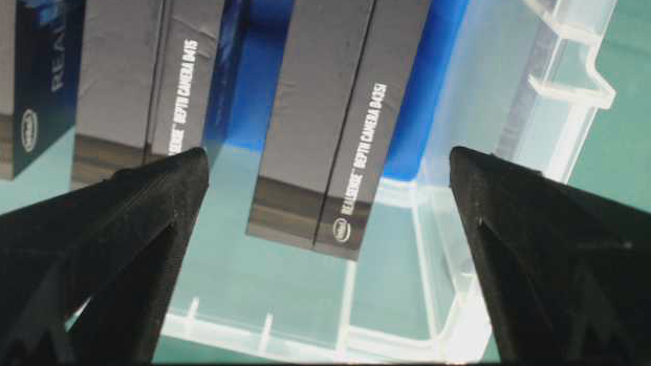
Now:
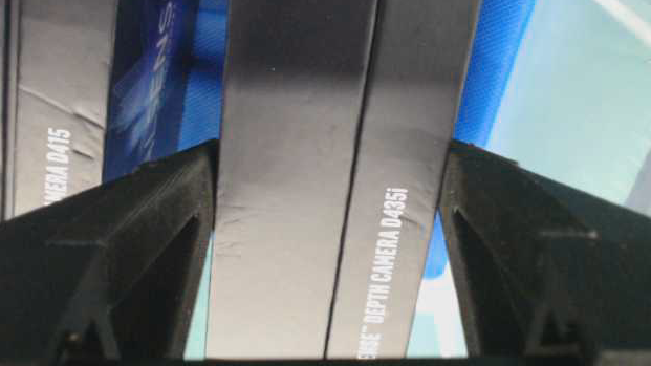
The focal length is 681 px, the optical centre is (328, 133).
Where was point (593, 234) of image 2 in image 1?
on the gripper
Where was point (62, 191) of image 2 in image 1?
[189, 78]
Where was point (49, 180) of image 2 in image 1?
[182, 72]
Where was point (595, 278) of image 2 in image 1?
on the gripper
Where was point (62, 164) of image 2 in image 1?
[191, 61]
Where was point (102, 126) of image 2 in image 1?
[216, 39]
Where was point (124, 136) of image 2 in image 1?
[221, 52]
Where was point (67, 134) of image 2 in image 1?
[195, 44]
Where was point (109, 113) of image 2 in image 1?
[219, 33]
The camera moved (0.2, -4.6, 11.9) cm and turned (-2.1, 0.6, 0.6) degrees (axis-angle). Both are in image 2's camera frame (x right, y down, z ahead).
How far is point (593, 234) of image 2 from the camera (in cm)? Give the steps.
Match in image 1: it moves with the camera, so can't triangulate
Estimated depth ≈ 9.6 cm
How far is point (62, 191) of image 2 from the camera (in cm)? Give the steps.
Match in image 1: (189, 78)
Lens distortion: small
With the camera's turn undone = (189, 78) rotated by (2.1, -0.6, -0.6) degrees = (180, 54)
Parallax in y = 54 − 191 = -137 px
Pixels from centre = 54 − 133 = -79 px
Depth = (focal length × move down − pixels from centre × move ahead) ÷ parallax = (681 × (-4.6) − (-79) × 11.9) ÷ (-137) = (-3132.6 − (-940.1)) ÷ (-137) = -2192.5 ÷ (-137) = 16.0 cm
